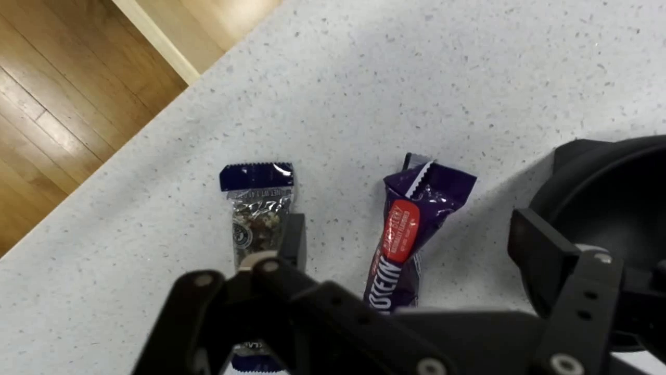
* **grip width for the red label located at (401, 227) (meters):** 0.019
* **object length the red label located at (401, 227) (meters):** 0.037
